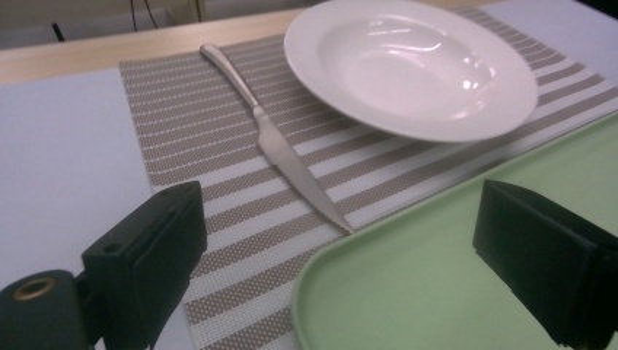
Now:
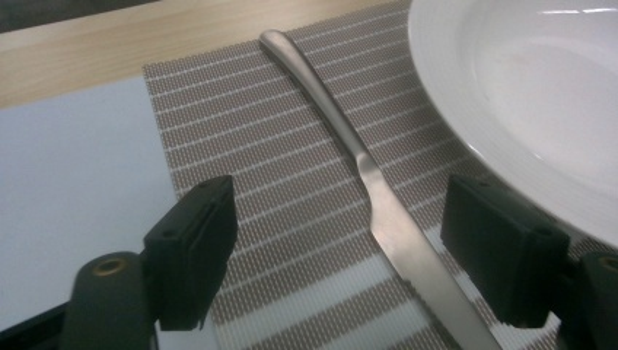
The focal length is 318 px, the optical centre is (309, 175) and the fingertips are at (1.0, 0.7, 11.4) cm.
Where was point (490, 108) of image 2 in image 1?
[341, 83]
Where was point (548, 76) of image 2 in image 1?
[383, 69]
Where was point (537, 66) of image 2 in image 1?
[376, 64]
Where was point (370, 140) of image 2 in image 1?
[265, 102]
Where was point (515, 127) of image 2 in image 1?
[357, 93]
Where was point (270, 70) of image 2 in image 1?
[205, 67]
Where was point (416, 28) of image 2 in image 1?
[289, 41]
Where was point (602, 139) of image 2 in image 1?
[411, 98]
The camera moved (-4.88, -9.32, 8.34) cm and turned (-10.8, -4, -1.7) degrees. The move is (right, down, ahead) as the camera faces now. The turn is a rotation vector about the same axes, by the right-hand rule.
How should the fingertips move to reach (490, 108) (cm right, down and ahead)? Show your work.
In image 1: (341, 83)
Lens distortion: small
Corrected for the turn = (341, 83) rotated by (10.8, 4, 1.7) degrees = (371, 13)
Shift in x = 371 − 490 = -119 px
Pixels from centre = 371 − 309 = 62 px
Depth = (focal length × move right − pixels from centre × move ahead) ÷ shift = (318 × (-4.88) − 62 × 8.34) ÷ (-119) = (-1551.84 − 517.08) ÷ (-119) = -2068.92 ÷ (-119) = 17.4 cm
Right of the camera = (x − centre x) × depth ÷ focal length = (490 − 309) × 17.4 ÷ 318 = 9.9 cm
Down from the camera = (y − centre y) × depth ÷ focal length = (108 − 175) × 17.4 ÷ 318 = -3.7 cm
Offset = (right, down, depth) − fingertips = (9.9, -3.7, 17.4) − (1.0, 0.7, 11.4) = (8.9, -4.4, 6.0) cm
Is that point where the fingertips would close? no
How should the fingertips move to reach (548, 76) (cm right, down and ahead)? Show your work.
In image 1: (383, 69)
Lens distortion: small
Corrected for the turn = (383, 69) rotated by (10.8, 4, 1.7) degrees = (419, -3)
Shift in x = 419 − 548 = -129 px
Pixels from centre = 419 − 309 = 110 px
Depth = (focal length × move right − pixels from centre × move ahead) ÷ shift = (318 × (-4.88) − 110 × 8.34) ÷ (-129) = (-1551.84 − 917.4) ÷ (-129) = -2469.24 ÷ (-129) = 19.1 cm
Right of the camera ≈ 14.6 cm
Down from the camera ≈ -6.0 cm
Offset = (right, down, depth) − fingertips = (14.6, -6.0, 19.1) − (1.0, 0.7, 11.4) = (13.6, -6.7, 7.7) cm
Is that point where the fingertips would close? no
